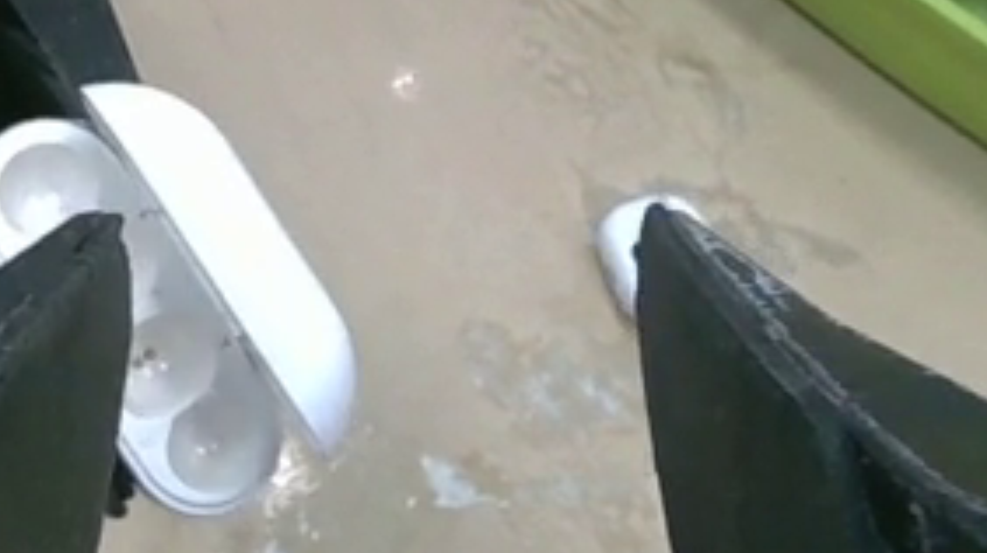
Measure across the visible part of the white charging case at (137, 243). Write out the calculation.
Physical size ≈ 6.2 cm
Edges: (54, 119), (279, 457)
Size in pixels = √((279 − 54)² + (457 − 119)²) = 406 px
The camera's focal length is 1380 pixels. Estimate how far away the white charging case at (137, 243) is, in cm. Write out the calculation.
Distance = focal length × physical size / size in pixels = 1380 × 6.2 / 406 = 21.1 cm
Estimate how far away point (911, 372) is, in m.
0.097
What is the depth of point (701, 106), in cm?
60.2
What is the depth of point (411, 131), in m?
0.584
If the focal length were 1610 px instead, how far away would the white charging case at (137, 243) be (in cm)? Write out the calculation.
Distance = focal length × physical size / size in pixels = 1610 × 6.2 / 406 = 24.6 cm
